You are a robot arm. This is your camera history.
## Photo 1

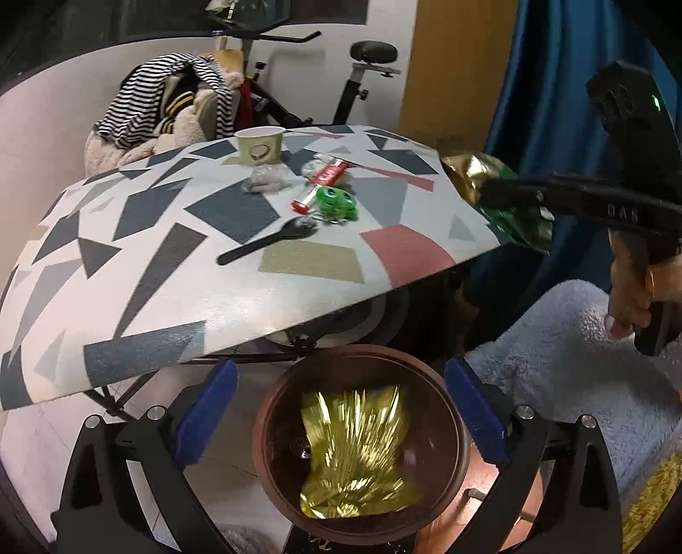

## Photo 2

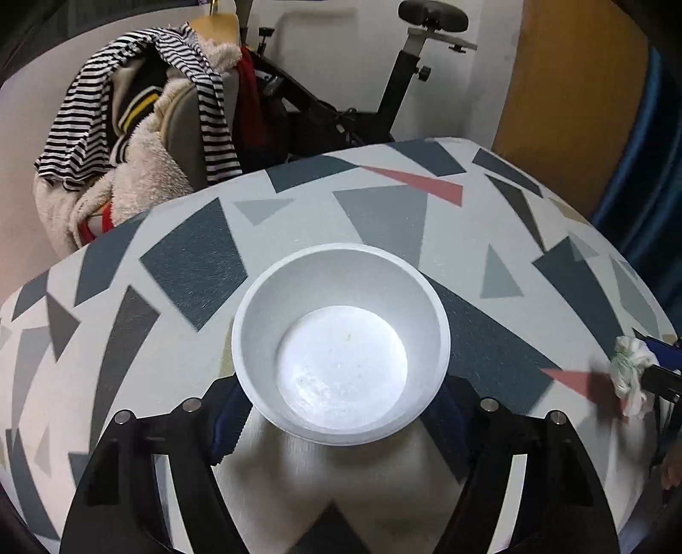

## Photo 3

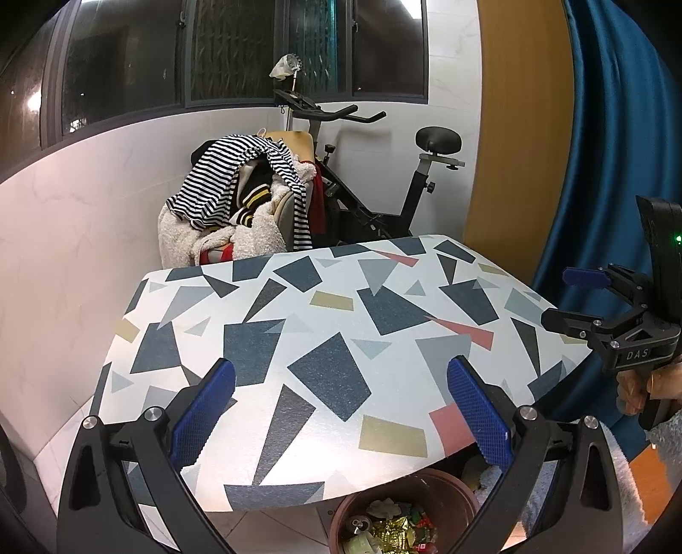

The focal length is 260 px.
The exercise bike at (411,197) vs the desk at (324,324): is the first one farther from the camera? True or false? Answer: True.
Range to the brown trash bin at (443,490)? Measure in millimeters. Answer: 355 mm.
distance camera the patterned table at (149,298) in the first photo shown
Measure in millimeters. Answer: 176 mm.
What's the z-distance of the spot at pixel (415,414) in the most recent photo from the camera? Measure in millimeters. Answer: 311 mm.
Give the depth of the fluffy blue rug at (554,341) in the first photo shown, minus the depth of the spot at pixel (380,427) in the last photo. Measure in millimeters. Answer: -73 mm.
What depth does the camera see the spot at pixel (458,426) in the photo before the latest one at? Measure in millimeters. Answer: 72 mm.
